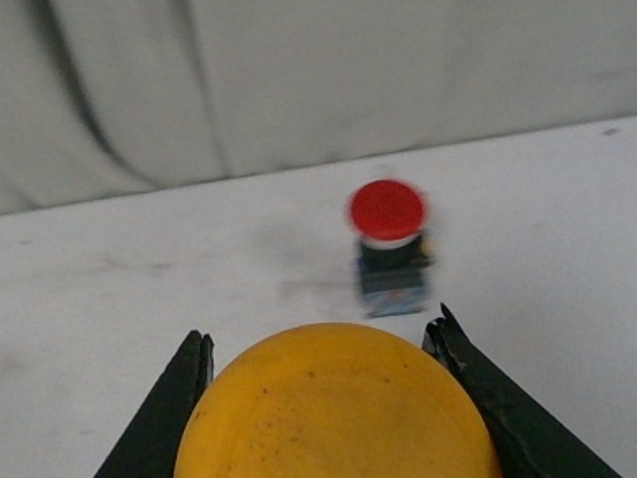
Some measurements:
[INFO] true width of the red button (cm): 4
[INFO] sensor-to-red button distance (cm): 31
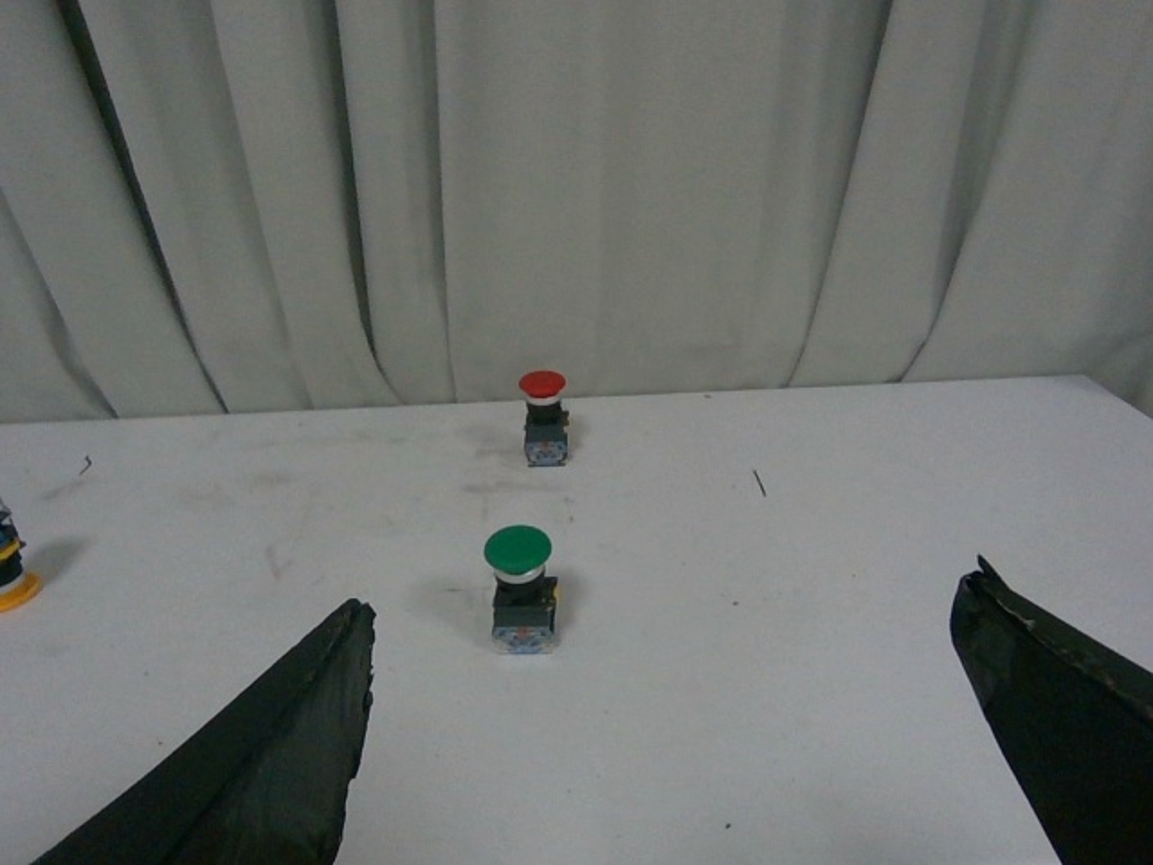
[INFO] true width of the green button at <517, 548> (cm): 4
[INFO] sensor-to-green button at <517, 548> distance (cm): 40
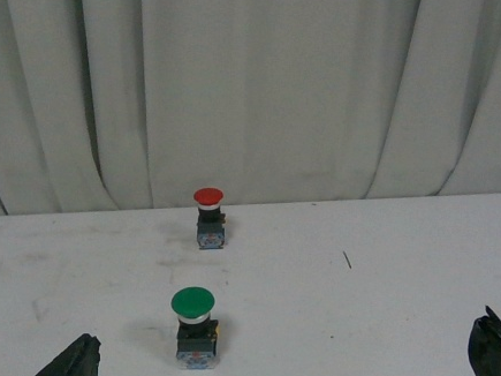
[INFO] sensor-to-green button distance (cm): 40
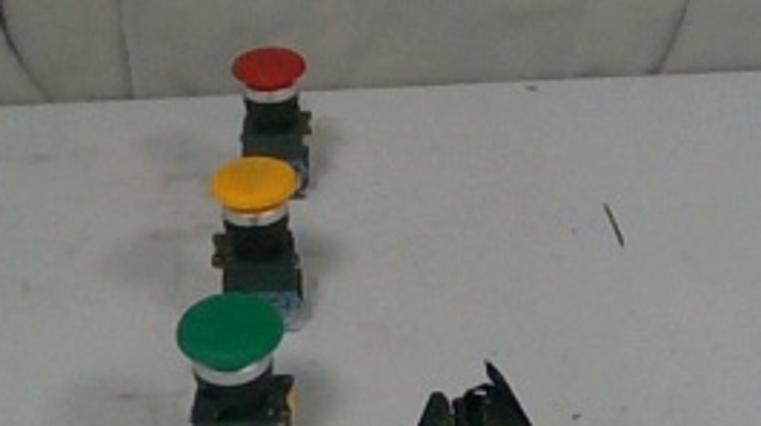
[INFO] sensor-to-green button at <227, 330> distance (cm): 40
